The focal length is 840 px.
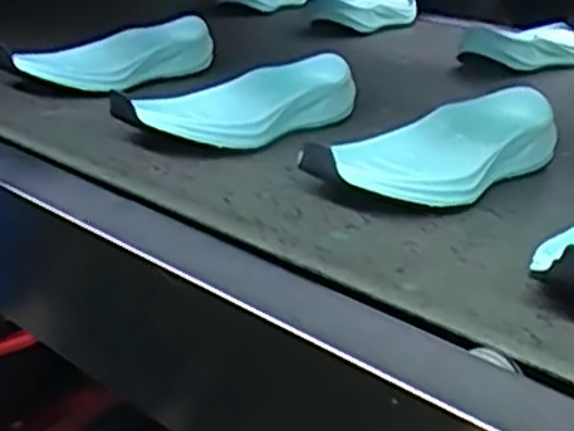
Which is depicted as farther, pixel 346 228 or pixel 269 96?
pixel 269 96

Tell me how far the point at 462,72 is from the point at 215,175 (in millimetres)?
443

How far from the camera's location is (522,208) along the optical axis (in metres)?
0.528

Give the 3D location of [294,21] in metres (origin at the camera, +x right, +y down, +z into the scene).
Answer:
(0.010, -0.269, 1.173)

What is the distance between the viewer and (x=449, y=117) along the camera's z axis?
0.588 m

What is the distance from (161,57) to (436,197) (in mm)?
362

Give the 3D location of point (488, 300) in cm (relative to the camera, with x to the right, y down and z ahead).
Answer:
(9.5, 4.0, 40.0)

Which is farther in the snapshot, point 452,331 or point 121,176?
point 121,176

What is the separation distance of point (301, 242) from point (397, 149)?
13.7 cm

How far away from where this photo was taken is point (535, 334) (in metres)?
0.372

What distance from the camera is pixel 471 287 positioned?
0.411 meters

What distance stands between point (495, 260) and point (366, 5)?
0.660 m

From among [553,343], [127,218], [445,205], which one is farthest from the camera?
[445,205]

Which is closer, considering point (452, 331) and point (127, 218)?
point (452, 331)

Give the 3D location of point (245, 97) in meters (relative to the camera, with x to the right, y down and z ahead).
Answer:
(-0.031, -0.087, 0.625)

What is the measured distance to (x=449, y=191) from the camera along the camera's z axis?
50.3 cm

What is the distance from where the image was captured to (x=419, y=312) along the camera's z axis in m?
0.385

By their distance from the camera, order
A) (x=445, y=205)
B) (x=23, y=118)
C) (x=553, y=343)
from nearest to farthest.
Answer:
(x=553, y=343), (x=445, y=205), (x=23, y=118)

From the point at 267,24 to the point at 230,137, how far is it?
585 mm

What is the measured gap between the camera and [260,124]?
60.3 cm

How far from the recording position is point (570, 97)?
29.99 inches

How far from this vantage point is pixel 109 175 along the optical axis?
51.9cm

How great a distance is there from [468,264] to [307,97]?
0.800 ft
